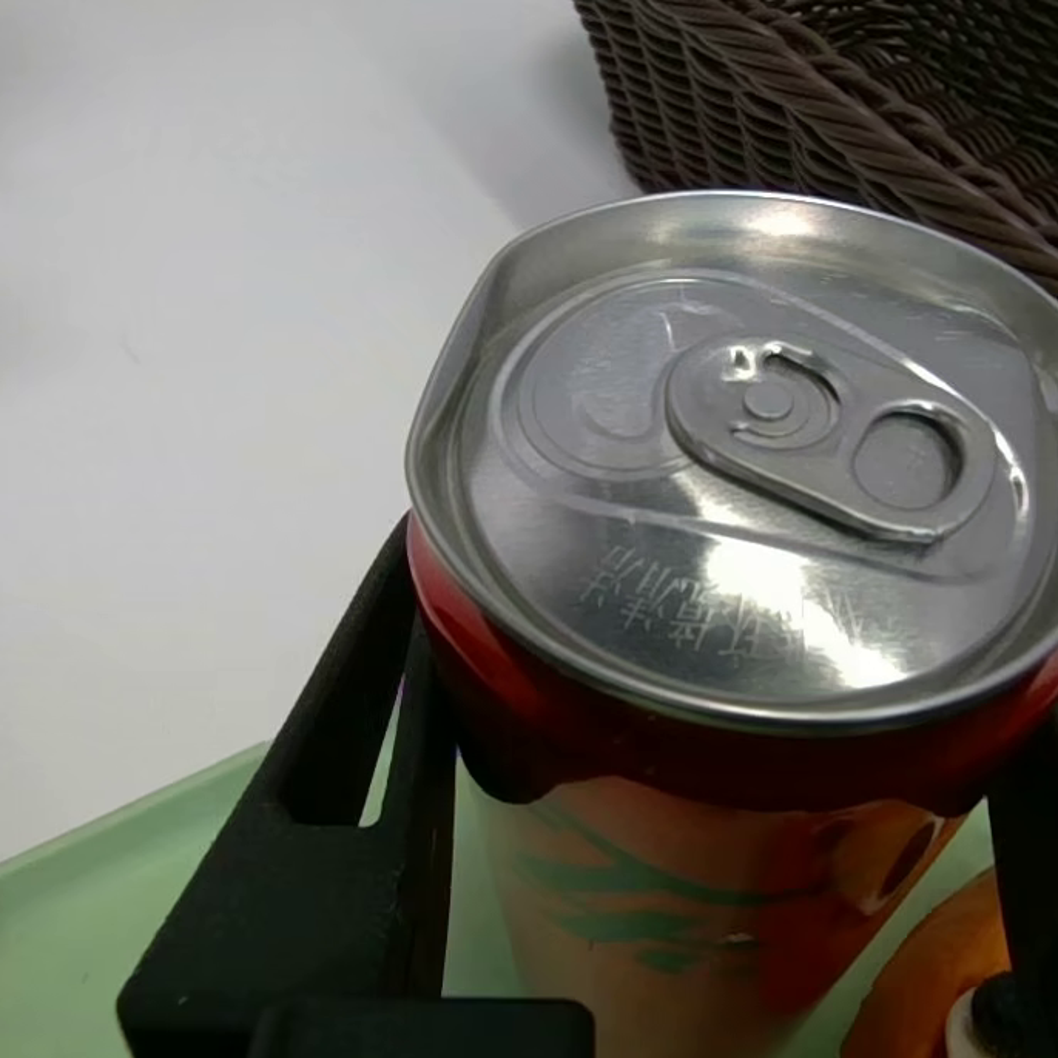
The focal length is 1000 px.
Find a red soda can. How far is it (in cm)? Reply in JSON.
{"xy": [767, 617], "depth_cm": 8.2}
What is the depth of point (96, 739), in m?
0.218
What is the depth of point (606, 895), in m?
0.101
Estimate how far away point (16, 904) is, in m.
0.194
